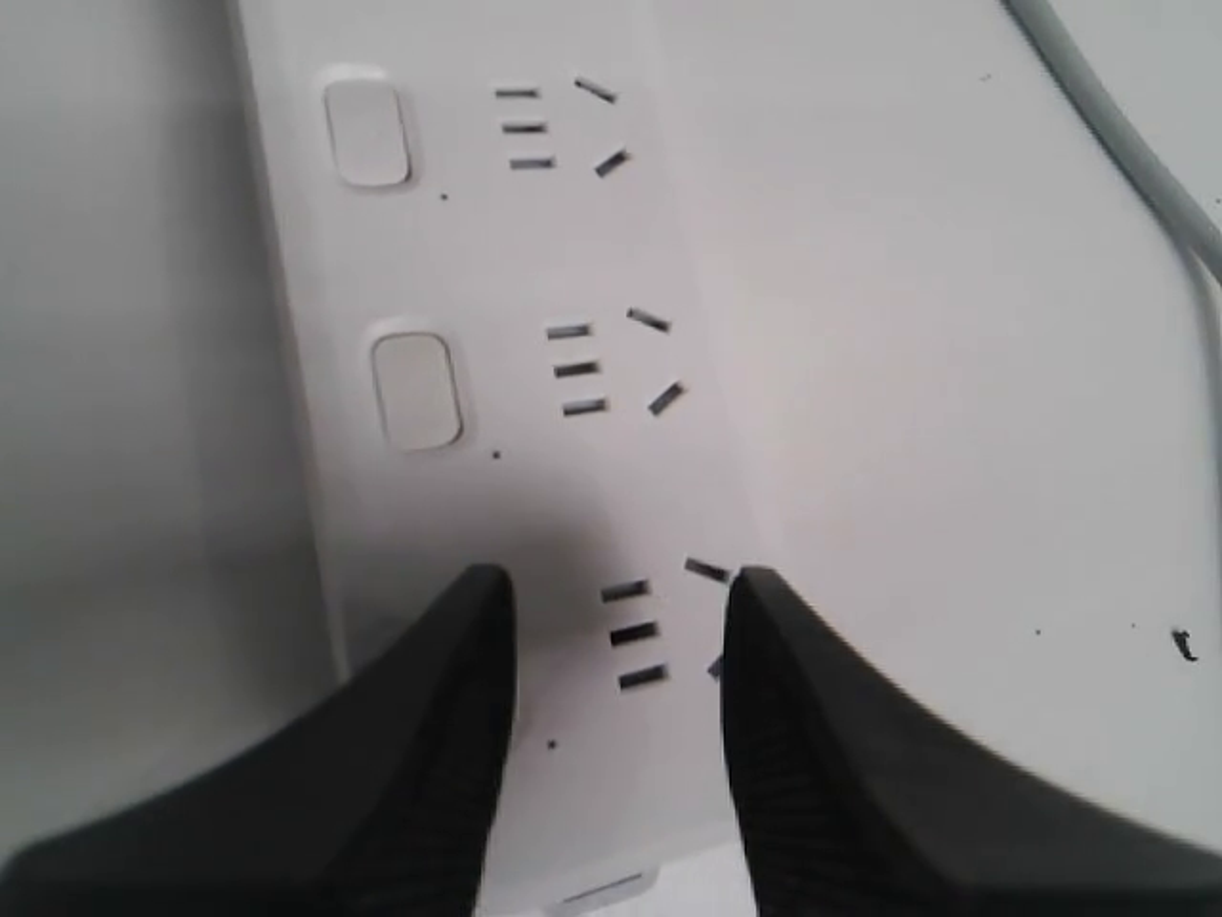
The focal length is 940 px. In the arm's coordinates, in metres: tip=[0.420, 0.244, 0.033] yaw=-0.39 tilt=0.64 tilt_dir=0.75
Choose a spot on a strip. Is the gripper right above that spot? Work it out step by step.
Strip: at (569, 331)
Going straight down, the gripper lands at: (572, 676)
Error right in the picture: about -0.001 m
Error up in the picture: about 0.055 m
Picture right, in the arm's axes = (cos(yaw), sin(yaw)) = (cos(-0.39), sin(-0.39)) = (0.925, -0.380)
Picture up, in the arm's axes = (-sin(yaw), cos(yaw)) = (0.380, 0.925)
Move = error right * picture right + error up * picture up = -0.001 * (0.925, -0.380) + 0.055 * (0.380, 0.925) = (0.020, 0.051) m
New position = tip + move = (0.420, 0.244) + (0.020, 0.051) = (0.440, 0.295) m
Length of the move = sqrt(0.020^2 + 0.051^2) = 0.055 m
Lined up (within 0.02 m)? 0.055 >= 0.02, so no
